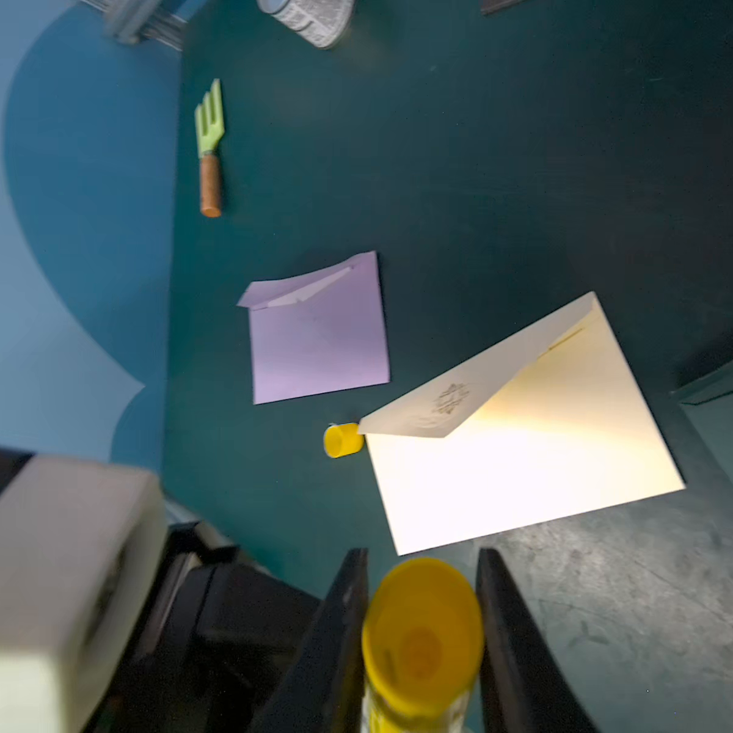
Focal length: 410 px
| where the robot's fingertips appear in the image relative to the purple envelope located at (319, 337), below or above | below |
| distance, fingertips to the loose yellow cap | 27.9 cm |
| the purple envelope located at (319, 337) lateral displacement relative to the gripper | 9.8 cm to the left |
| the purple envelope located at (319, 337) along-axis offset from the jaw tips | 31.0 cm |
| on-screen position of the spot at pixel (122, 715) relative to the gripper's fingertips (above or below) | below |
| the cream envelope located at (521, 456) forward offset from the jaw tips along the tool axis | 15.4 cm |
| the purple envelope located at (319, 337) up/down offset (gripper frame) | 9.2 cm down |
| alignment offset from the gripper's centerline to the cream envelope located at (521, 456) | 6.9 cm to the right / 9.9 cm down |
